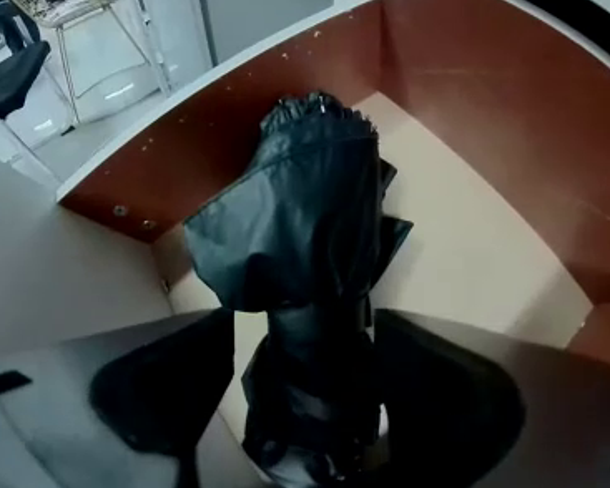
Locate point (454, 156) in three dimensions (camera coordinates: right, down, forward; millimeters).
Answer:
(127, -69, 184)

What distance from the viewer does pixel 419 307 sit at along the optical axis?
6.64 inches

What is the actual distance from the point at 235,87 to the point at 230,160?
0.201 ft

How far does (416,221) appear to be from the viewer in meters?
0.18

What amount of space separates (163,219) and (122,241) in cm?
3.9

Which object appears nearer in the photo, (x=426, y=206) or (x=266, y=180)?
(x=266, y=180)

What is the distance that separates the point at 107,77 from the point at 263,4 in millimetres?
1254

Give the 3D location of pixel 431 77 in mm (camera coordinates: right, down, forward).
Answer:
(96, -119, 147)

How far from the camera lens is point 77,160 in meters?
0.73

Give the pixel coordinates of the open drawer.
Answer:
(555, 143)

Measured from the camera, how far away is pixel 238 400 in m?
0.18

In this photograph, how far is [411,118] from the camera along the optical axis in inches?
7.80

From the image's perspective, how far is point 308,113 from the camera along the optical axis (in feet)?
0.44

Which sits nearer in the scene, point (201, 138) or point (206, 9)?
point (201, 138)

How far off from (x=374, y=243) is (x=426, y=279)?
6.3cm

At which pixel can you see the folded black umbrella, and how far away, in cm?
(303, 196), 11.7 cm

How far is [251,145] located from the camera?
0.18 meters

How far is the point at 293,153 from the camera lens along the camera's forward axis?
0.12 metres
